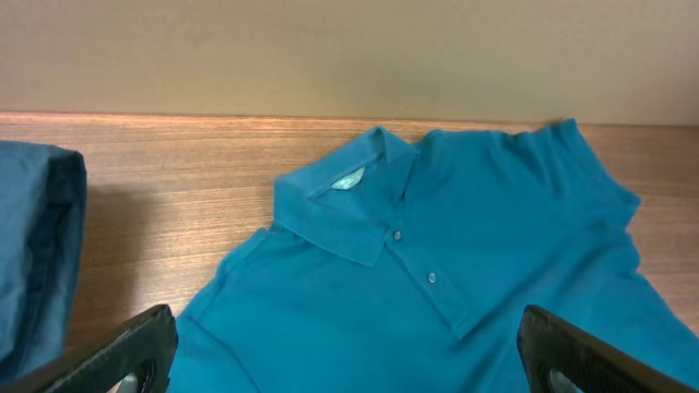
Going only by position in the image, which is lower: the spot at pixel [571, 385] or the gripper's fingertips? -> the spot at pixel [571, 385]
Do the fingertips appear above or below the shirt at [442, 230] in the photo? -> below
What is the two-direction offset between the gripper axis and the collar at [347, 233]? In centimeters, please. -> left: 0.2; down: 13.8
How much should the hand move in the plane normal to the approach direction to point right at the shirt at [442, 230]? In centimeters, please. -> right: 11.2; down: 15.2
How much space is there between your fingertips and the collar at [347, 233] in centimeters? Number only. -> 30.1
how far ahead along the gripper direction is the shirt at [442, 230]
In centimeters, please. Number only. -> 29.4
